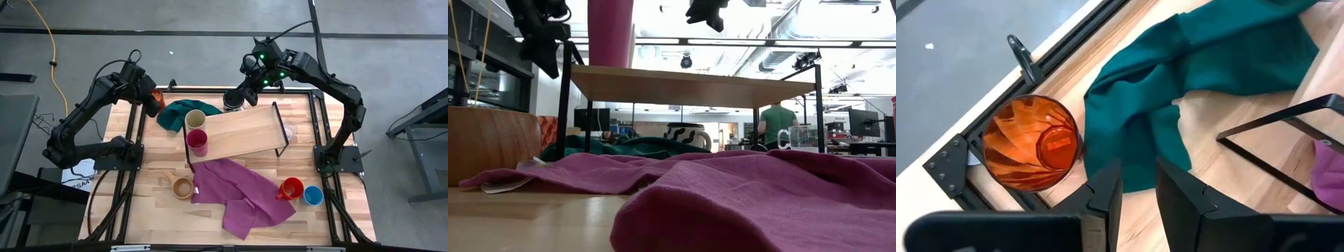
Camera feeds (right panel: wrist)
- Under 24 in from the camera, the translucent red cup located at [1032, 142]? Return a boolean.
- true
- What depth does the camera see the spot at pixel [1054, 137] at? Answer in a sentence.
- Looking through the camera, the spot at pixel [1054, 137] is about 11.8 in away.
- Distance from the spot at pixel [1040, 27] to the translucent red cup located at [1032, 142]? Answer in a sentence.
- Measured point to point, the translucent red cup located at [1032, 142] and the spot at pixel [1040, 27] are 46.9 in apart.
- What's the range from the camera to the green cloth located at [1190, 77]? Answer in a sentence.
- From the lens, the green cloth located at [1190, 77] is about 11.3 in away.
